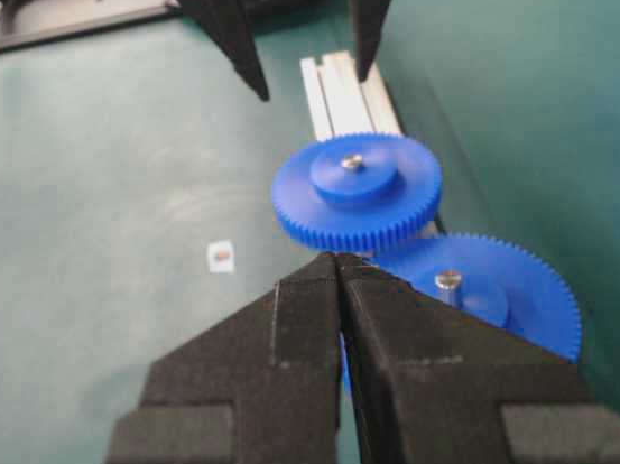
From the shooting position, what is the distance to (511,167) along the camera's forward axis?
1.751 ft

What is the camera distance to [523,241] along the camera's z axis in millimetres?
476

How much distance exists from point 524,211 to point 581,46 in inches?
8.84

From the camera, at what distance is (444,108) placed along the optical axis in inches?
23.78

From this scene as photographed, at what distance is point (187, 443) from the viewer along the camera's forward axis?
0.077 meters

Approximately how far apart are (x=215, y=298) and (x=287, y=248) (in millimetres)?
62

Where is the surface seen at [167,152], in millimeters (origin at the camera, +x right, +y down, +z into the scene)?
(-121, -67, 623)

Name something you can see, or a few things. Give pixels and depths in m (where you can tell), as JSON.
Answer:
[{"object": "larger gear", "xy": [509, 296], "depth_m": 0.378}, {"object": "small gear", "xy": [355, 211]}]

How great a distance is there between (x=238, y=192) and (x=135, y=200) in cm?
8.5

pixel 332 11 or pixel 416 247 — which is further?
pixel 332 11

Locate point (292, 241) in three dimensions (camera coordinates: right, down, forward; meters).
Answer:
(-0.013, 0.007, 0.511)

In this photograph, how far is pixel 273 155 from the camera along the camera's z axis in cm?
59.4

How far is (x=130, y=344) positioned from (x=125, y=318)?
0.025 m

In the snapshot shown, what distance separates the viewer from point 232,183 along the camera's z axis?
576 millimetres

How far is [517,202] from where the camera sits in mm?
505

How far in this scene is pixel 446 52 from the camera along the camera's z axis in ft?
2.196

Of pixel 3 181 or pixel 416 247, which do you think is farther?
pixel 3 181
